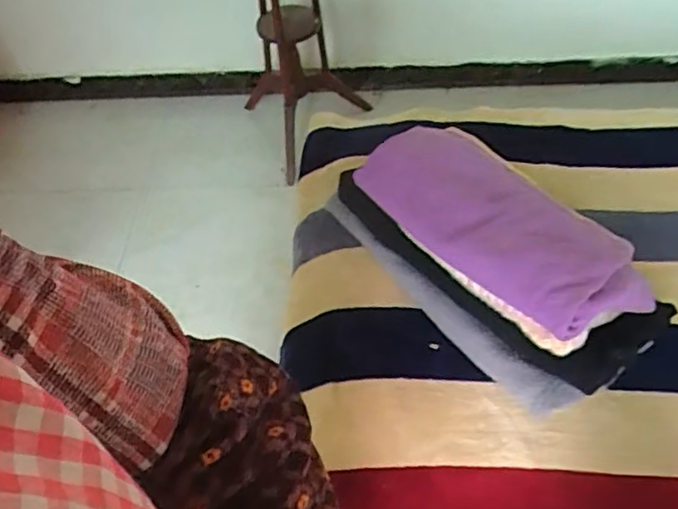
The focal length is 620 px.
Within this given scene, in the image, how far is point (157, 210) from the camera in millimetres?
1803

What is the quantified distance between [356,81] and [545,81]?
1.778ft

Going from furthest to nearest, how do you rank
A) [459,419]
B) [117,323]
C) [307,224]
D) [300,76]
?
[300,76], [307,224], [459,419], [117,323]

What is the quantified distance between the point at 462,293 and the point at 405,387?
0.487 ft

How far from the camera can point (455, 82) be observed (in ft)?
5.815

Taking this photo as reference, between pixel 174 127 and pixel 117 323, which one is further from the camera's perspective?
pixel 174 127

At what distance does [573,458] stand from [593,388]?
3.64 inches

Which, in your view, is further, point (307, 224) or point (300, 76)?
point (300, 76)

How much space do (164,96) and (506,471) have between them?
1367mm

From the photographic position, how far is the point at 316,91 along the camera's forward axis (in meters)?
1.761

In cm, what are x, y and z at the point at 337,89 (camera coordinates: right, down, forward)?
(-0.3, -45.2, 170.3)

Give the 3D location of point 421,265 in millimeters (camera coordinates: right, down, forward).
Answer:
(116, 16, 875)

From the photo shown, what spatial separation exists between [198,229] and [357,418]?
112.4cm

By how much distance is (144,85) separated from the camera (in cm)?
174.8

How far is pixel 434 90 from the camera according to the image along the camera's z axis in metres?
1.892

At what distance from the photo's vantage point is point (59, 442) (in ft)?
0.655

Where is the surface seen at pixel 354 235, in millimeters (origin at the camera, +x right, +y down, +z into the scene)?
(24, -29, 968)

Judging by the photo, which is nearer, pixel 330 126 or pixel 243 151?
pixel 330 126

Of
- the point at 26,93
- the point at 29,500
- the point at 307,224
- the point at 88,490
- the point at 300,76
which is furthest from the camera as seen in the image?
the point at 26,93

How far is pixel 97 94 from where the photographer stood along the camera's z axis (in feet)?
5.999

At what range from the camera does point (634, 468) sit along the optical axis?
76.5 centimetres

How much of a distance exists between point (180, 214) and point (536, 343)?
1.260m

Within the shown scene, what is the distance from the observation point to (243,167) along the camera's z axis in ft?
5.466
